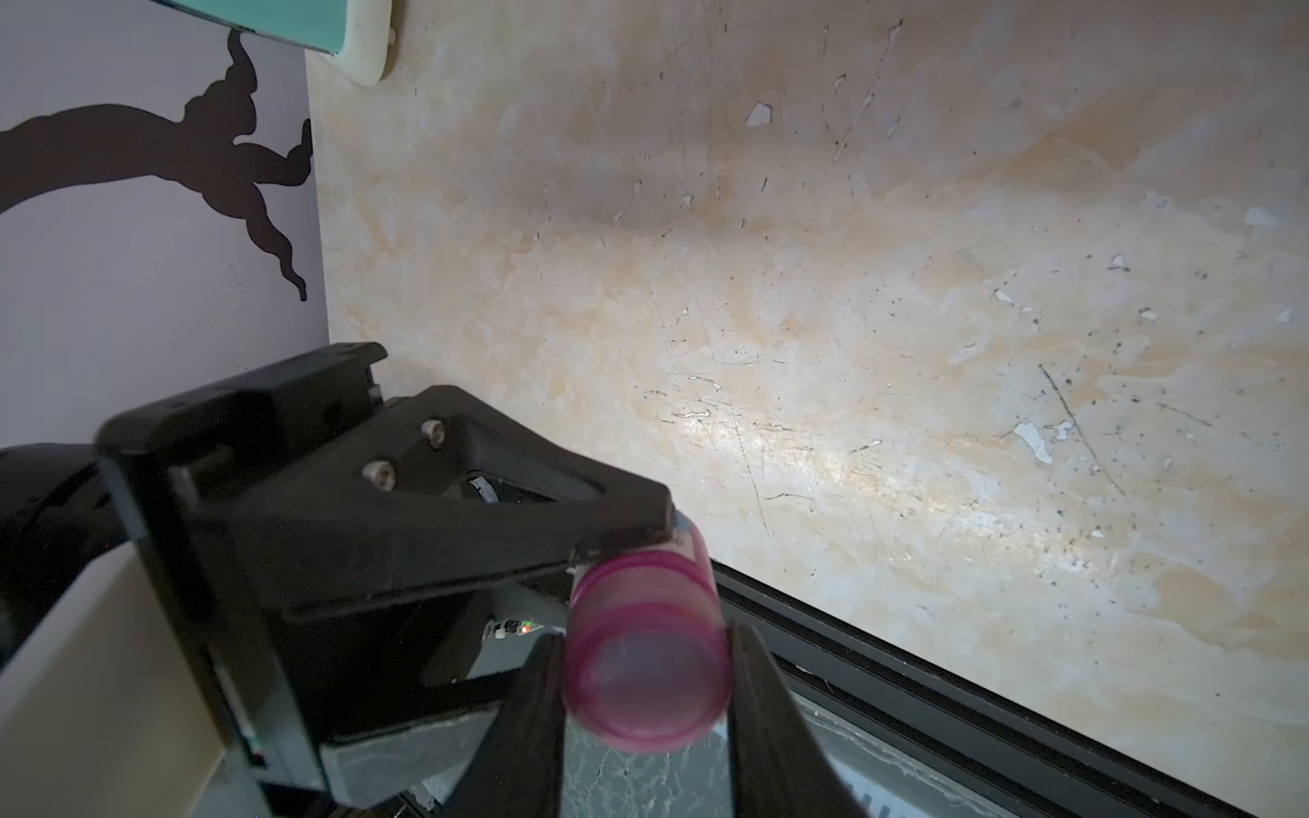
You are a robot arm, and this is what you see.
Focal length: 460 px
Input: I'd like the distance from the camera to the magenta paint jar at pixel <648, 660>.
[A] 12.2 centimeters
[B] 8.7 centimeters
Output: [B]
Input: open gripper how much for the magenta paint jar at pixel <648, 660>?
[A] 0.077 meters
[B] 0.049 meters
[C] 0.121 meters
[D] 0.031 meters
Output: [D]
